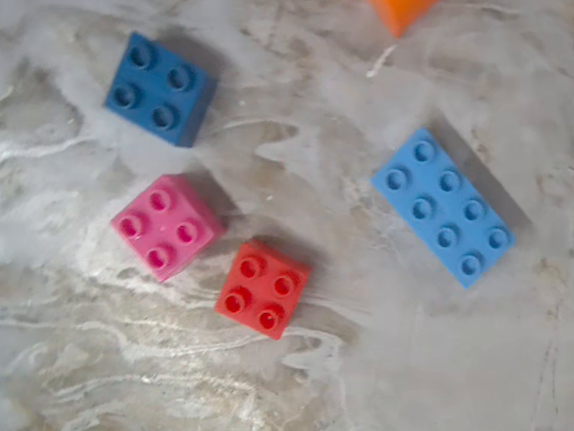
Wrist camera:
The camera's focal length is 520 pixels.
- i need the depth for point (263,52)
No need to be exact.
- 25 centimeters.
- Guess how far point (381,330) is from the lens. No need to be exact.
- 25 centimeters.
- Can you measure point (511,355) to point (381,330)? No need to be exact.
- 7 centimeters.
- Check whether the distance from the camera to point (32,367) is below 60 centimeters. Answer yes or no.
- Yes.
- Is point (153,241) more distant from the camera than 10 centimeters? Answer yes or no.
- Yes.
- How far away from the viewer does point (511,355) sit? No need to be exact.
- 24 centimeters.
